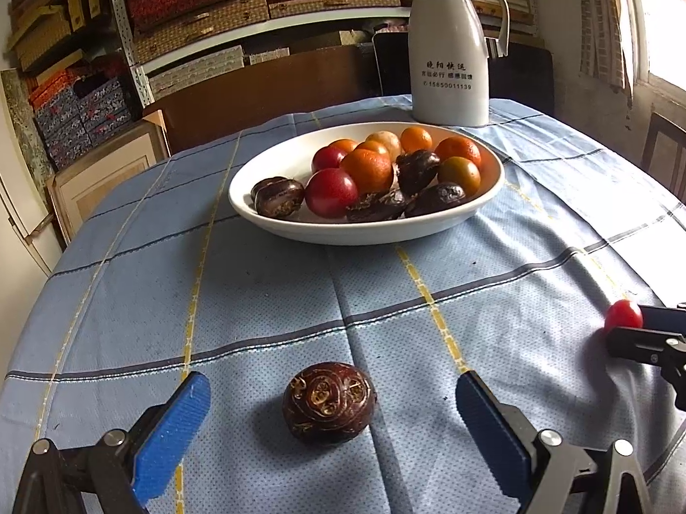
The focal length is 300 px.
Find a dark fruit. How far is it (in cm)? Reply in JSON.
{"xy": [328, 401], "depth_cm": 12.2}
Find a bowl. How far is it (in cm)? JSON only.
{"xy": [362, 230], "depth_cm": 17.7}
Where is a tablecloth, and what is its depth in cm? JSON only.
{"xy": [287, 281], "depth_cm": 21.1}
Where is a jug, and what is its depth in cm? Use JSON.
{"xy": [448, 61], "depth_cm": 33.6}
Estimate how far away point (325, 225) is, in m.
0.179
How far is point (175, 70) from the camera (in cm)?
83.7
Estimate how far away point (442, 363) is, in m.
0.147
